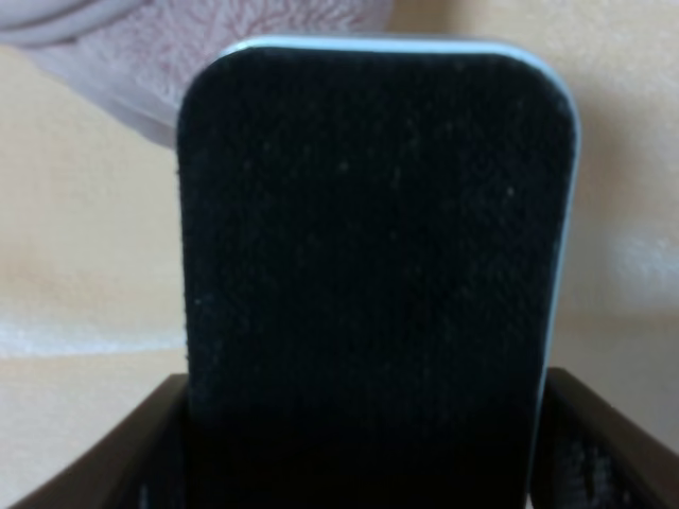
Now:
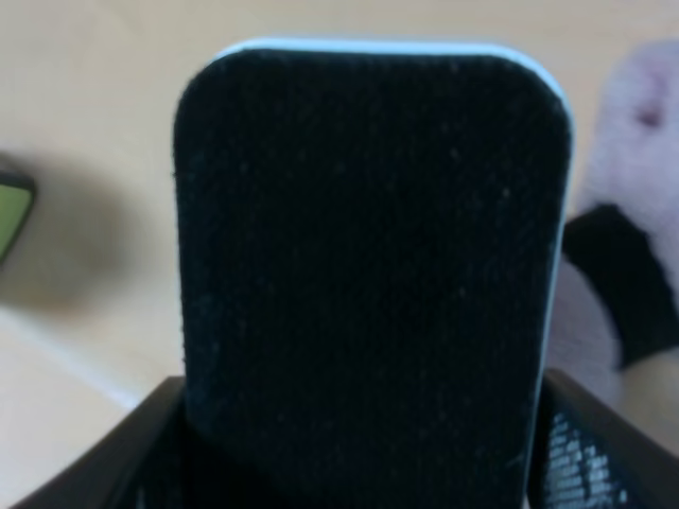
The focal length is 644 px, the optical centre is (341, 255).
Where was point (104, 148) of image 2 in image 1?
out of view
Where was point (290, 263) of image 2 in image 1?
moved
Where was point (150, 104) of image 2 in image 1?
out of view
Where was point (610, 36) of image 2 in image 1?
out of view
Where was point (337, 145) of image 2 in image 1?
moved
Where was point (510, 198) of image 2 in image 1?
moved
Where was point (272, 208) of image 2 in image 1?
moved
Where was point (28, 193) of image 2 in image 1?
out of view
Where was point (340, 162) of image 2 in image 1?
moved
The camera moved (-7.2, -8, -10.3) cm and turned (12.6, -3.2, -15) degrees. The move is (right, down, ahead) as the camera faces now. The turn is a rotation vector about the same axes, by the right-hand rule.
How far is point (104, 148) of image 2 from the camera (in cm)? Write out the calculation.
Same point in image 1: out of view, so can't triangulate
Estimated depth ≈ 28.9 cm
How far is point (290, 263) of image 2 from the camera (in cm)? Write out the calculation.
Same point in image 1: it moved, so can't triangulate
Estimated depth ≈ 9.8 cm
